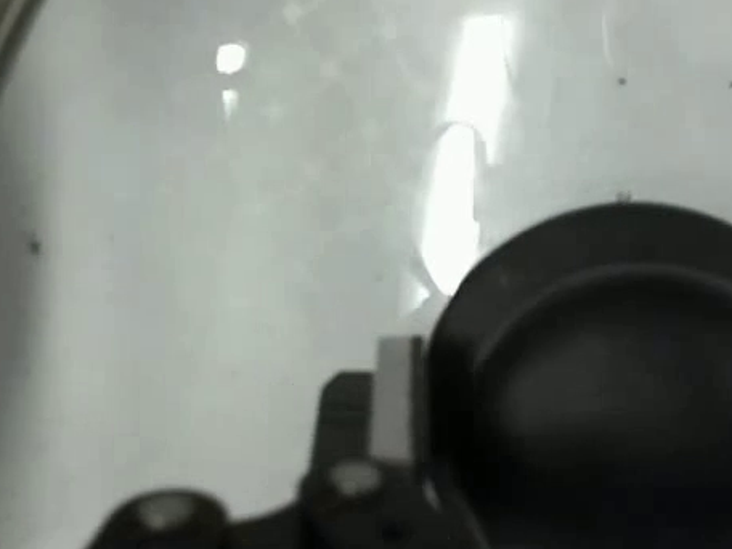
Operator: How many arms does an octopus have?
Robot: An octopus has eight arms.
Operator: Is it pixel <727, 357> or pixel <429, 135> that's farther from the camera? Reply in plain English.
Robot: Pixel <429, 135> is the farther one.
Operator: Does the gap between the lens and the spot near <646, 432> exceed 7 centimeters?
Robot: Yes
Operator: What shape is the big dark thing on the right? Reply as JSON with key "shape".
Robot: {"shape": "round"}
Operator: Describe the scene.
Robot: A pale, shiny surface fills most of the view, with bright light reflections and a few small dark specks. Dark equipment, including a large part on the right and jointed-looking pieces along the bottom, covers the lower area.
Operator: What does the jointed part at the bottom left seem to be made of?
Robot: Black plastic or painted metal
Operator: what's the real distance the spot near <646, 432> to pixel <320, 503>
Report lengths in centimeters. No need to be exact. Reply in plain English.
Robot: About 5 centimeters apart.
